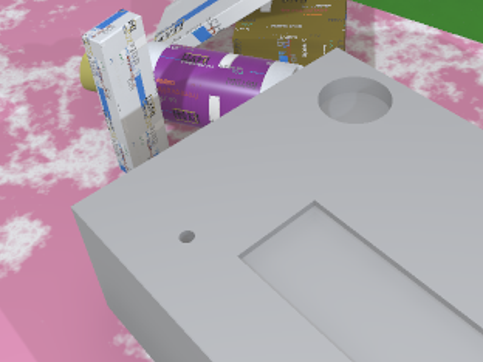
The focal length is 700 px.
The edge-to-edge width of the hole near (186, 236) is 7 mm.
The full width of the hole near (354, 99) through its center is 37 mm.
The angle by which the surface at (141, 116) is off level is 90 deg.
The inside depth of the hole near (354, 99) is 10 mm.
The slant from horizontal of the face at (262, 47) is 89 deg.
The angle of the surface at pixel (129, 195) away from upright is 90 deg.
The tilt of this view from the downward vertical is 44 deg.
